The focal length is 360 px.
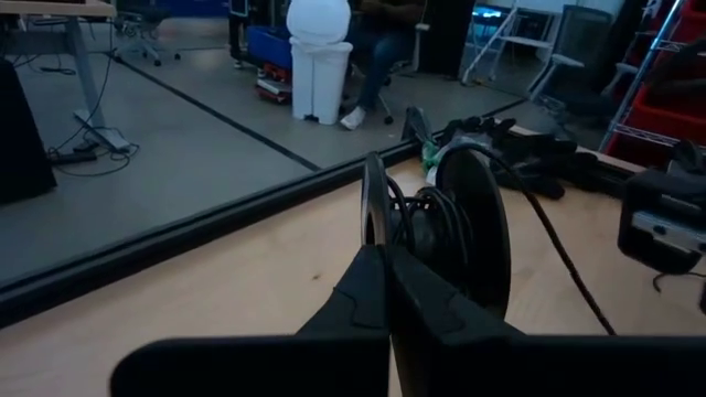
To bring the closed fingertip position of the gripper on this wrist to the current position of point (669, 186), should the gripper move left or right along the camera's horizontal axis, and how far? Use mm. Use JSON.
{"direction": "right", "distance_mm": 151}

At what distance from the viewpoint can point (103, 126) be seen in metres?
2.212

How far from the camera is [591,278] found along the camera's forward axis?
320 millimetres

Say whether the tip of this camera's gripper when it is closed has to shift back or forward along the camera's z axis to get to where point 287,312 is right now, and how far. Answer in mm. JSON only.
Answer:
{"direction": "forward", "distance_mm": 137}

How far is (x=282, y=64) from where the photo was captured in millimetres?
2982

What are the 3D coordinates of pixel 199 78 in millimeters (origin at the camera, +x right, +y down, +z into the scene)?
(-1549, -1216, 3522)

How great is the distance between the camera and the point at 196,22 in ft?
15.321

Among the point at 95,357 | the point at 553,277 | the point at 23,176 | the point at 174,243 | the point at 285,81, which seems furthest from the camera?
the point at 285,81

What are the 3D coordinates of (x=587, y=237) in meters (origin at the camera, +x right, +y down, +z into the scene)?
(0.248, 0.039, 0.378)

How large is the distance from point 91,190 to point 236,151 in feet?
2.576

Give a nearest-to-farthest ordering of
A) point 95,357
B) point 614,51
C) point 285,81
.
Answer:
point 95,357
point 614,51
point 285,81

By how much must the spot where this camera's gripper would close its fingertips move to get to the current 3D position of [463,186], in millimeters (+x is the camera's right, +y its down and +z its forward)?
(34, -25, 34)

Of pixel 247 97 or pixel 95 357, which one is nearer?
pixel 95 357

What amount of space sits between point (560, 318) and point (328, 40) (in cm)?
253.1

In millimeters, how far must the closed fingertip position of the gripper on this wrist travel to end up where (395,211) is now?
29

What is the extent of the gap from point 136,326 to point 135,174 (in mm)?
1910

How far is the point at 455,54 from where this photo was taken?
397.6 centimetres

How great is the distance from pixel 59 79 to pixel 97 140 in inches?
55.45

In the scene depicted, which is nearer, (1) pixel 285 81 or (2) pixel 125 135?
(2) pixel 125 135

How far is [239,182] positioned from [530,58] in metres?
4.130

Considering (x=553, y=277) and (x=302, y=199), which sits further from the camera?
(x=302, y=199)

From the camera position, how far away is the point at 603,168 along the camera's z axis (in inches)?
19.80

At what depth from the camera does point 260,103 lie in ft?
10.111

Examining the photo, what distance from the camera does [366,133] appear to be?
2733 mm

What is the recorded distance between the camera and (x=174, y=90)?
3.109 metres

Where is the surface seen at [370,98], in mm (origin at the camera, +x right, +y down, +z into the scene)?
(117, -814, 2830)

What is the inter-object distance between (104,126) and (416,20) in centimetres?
229.8
